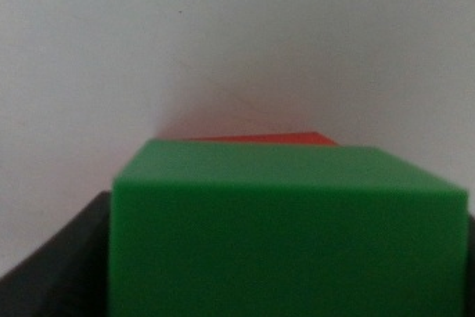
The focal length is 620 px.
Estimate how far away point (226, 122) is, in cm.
18.1
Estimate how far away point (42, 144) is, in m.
0.176
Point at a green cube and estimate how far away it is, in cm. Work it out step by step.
Location: (269, 231)
Opposite edges: (111, 230), (467, 230)
Size in pixels = 467 - 111 = 356 px
Actual size ~ 5.4 cm
Distance from the camera = focal length * actual size / size in pixels = 620 * 5.4 / 356 = 9.4 cm
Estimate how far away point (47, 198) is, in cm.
17.6
